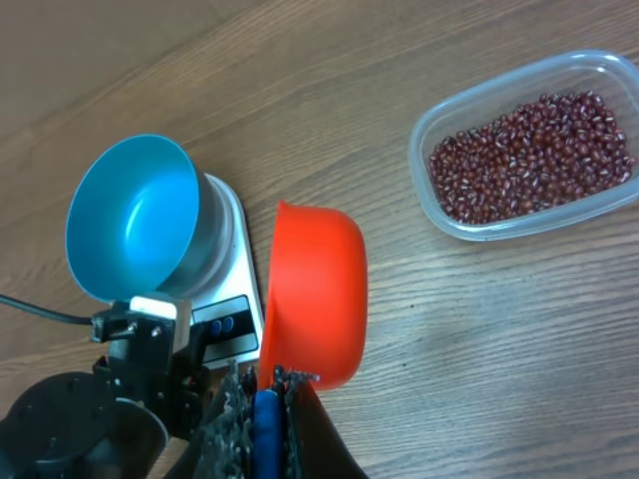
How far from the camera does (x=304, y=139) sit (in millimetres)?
475

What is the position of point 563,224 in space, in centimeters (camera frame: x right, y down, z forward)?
(16.7, -1.1, 31.2)

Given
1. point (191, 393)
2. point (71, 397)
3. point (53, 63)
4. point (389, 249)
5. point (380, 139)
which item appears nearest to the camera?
point (71, 397)

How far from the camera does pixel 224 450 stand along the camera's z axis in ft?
0.196

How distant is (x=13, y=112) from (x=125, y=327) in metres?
0.540

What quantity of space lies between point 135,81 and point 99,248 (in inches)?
11.15

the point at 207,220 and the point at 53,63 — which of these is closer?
the point at 207,220

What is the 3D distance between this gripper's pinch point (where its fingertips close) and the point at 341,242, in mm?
46

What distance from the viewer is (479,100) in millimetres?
350

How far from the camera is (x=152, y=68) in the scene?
591 mm

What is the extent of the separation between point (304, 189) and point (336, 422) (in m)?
0.229

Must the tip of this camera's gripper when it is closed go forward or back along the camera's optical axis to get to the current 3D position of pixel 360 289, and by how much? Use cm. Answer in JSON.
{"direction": "forward", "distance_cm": 2.6}

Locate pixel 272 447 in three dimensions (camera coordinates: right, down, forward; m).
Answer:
(-0.008, 0.033, 0.069)

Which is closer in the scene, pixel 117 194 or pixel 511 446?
pixel 511 446

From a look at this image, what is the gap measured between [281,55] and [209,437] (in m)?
0.518

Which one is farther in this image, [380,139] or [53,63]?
[53,63]

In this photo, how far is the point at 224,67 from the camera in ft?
1.782

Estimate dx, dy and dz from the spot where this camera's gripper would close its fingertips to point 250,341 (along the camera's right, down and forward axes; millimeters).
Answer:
(-59, 65, 326)

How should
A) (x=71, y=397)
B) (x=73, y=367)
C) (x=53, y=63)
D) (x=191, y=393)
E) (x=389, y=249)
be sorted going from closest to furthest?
(x=71, y=397) → (x=191, y=393) → (x=389, y=249) → (x=73, y=367) → (x=53, y=63)

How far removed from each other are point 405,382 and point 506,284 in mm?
118

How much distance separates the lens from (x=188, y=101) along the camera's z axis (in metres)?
0.550

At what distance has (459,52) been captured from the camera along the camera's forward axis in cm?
43.8

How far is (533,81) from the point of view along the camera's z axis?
1.122 ft

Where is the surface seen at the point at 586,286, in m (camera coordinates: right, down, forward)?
(0.205, 0.036, 0.353)

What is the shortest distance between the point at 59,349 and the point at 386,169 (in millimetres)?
460

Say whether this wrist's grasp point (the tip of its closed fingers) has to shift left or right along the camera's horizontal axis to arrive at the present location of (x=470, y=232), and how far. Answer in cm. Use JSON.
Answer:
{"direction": "right", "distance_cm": 11.6}

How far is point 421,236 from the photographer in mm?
405
